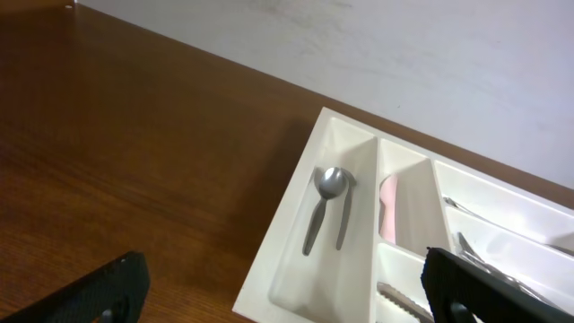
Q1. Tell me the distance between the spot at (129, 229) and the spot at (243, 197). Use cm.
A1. about 11.5 centimetres

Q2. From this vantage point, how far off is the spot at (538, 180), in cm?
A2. about 59.4 centimetres

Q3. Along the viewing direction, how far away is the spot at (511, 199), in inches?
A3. about 16.5 inches

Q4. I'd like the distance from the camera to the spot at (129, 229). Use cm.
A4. about 25.6 centimetres

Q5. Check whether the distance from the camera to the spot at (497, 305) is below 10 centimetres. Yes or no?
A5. yes

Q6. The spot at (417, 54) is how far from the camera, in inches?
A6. about 20.6 inches

